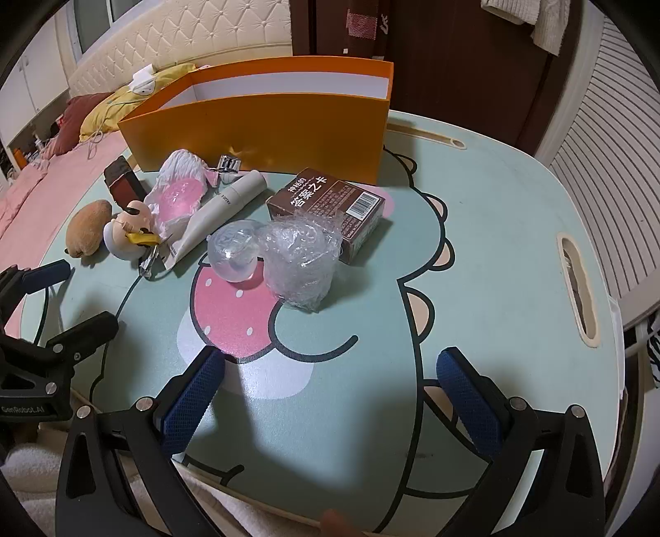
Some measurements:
brown card box pixel = (326, 210)
nearer item, the spot at (373, 186) vs the spot at (435, 481) = spot at (435, 481)
real distance the spot at (357, 105) to the spot at (189, 255) (mm) = 138
